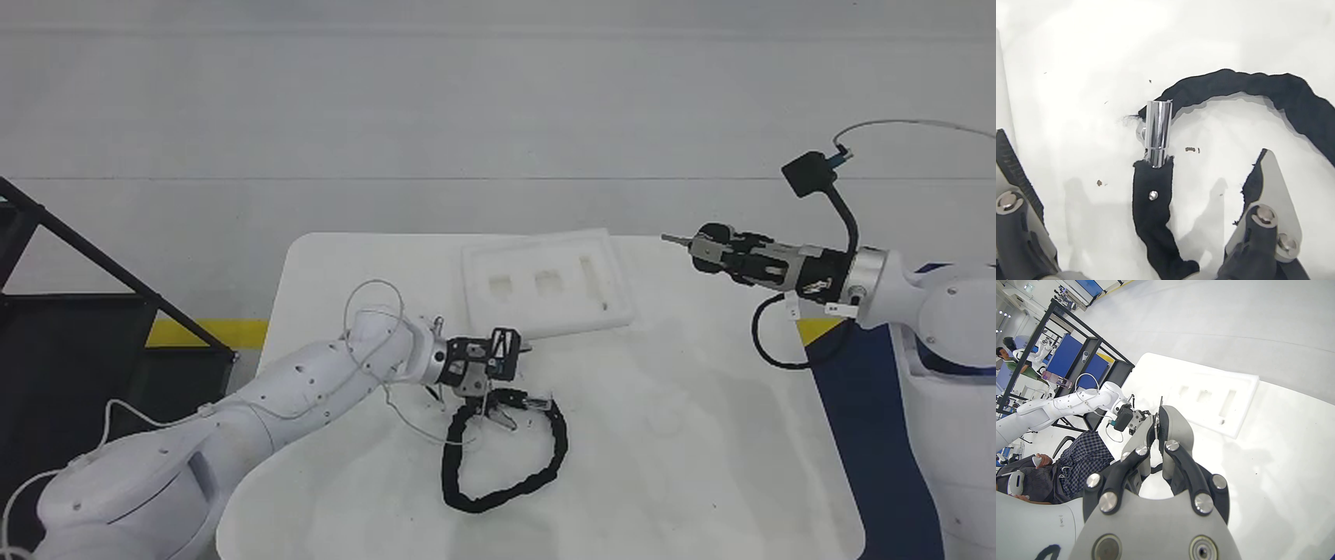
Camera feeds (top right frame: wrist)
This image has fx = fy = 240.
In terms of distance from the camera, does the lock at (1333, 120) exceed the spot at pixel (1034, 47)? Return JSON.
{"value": false}
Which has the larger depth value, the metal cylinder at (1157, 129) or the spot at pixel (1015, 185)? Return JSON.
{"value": "metal cylinder at (1157, 129)"}
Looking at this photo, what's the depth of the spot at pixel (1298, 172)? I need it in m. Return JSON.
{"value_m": 0.193}
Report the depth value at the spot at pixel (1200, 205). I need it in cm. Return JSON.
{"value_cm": 18.6}
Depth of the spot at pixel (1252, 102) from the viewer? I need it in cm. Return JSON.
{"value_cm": 21.5}
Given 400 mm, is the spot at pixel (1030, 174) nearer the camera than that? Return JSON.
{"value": true}
